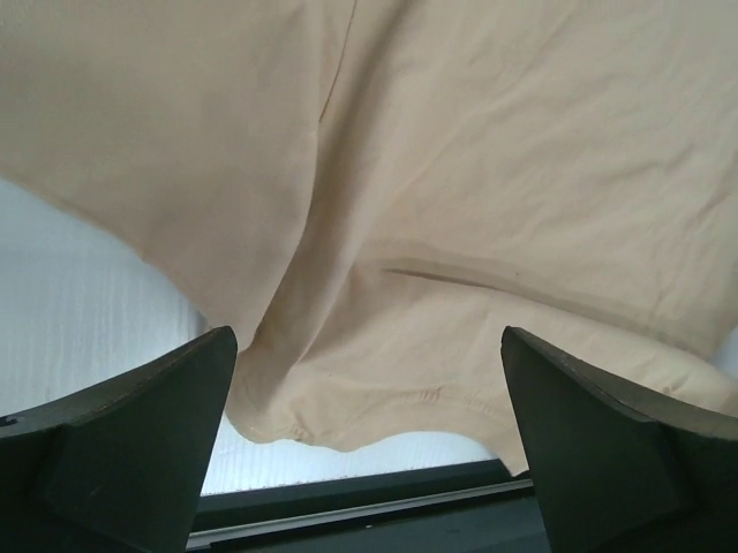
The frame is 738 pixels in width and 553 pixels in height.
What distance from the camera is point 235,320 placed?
23.1 cm

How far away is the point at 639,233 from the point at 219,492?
13.52 inches

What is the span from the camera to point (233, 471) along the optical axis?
25.3 centimetres

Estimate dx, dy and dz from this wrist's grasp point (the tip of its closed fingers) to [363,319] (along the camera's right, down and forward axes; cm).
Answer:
(0.2, 0.0, 11.2)

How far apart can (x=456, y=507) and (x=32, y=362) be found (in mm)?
291

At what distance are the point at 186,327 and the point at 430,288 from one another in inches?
5.51

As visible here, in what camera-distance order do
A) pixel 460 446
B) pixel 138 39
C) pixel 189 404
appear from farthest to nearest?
1. pixel 460 446
2. pixel 138 39
3. pixel 189 404

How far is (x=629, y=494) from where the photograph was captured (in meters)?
0.074

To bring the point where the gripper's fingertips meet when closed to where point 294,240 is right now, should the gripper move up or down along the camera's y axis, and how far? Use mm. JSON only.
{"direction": "up", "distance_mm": 43}

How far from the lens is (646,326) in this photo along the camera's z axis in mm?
371

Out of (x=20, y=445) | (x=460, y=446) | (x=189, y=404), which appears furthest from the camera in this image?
(x=460, y=446)

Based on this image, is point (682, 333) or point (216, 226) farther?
point (682, 333)

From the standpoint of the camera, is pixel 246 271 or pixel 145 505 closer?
pixel 145 505

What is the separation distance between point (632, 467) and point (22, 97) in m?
0.231

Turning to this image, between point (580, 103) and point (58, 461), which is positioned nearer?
point (58, 461)

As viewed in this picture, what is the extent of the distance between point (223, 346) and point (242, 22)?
15.1 cm

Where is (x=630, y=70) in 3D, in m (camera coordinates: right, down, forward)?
(0.177, -0.145, 0.289)

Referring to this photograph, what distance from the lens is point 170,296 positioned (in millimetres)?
216

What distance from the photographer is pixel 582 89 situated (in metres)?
0.278

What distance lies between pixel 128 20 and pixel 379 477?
28.7cm

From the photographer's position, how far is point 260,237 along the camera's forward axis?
0.225 meters

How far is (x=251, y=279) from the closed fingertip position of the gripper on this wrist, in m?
0.099

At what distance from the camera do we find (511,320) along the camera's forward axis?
0.309 m

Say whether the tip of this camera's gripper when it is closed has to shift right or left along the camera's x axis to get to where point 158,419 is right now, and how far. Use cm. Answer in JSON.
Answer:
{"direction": "left", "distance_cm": 4.2}

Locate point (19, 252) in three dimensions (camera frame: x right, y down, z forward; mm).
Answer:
(-144, -16, 188)

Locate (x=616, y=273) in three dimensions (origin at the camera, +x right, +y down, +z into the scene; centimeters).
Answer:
(19.6, -1.3, 34.0)

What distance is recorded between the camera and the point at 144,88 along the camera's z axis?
190 mm
